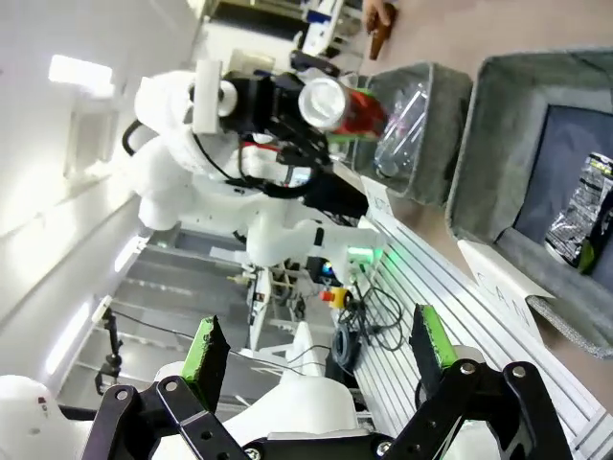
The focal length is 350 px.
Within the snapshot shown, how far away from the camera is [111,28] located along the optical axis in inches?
93.72

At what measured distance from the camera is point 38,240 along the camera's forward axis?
204.9cm

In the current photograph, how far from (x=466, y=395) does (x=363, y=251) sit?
94.8 centimetres

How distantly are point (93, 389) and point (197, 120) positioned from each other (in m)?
3.137

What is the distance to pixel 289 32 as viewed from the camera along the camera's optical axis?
4.079m

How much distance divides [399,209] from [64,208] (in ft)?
9.407

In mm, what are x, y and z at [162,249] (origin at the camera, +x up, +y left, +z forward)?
(-193, 2214, 4845)

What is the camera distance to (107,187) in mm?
3233

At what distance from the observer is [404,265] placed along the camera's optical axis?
2.851 ft

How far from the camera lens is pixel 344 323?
3.376 ft

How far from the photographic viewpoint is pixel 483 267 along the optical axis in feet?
1.062

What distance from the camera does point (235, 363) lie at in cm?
328.8

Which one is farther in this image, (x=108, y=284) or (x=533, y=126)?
(x=108, y=284)

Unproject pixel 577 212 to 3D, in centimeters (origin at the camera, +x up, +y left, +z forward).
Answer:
(2.3, -25.4, 26.3)

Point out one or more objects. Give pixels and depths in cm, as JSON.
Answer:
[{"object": "red can", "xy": [351, 106], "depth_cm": 31.3}, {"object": "basket", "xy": [498, 125], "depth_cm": 36.6}]

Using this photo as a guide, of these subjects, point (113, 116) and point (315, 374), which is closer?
point (315, 374)

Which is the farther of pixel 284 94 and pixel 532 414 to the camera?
pixel 284 94

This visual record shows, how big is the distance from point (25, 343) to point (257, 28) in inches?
175.83
